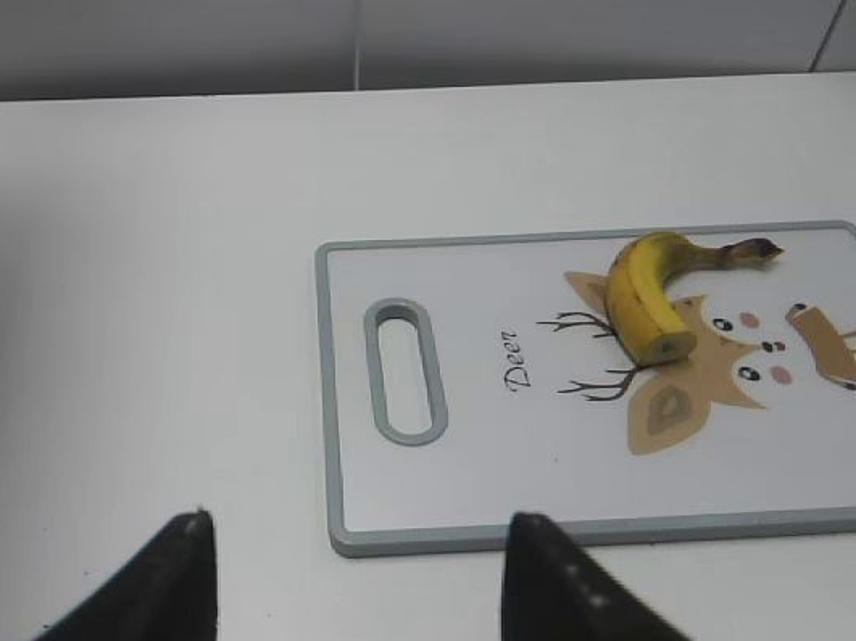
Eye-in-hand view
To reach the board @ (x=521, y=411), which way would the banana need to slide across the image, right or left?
left
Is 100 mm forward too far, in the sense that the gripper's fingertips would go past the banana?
no
